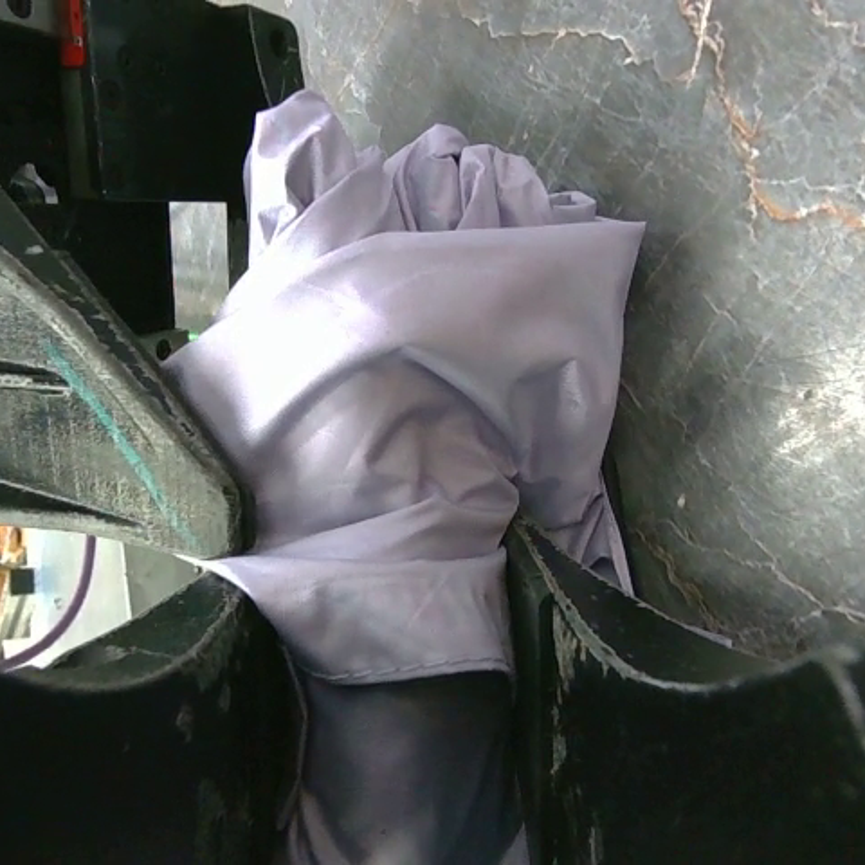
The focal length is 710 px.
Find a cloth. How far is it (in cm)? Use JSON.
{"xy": [404, 373], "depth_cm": 10.4}
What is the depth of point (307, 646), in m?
0.10
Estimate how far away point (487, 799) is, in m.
0.11
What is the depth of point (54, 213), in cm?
16.5
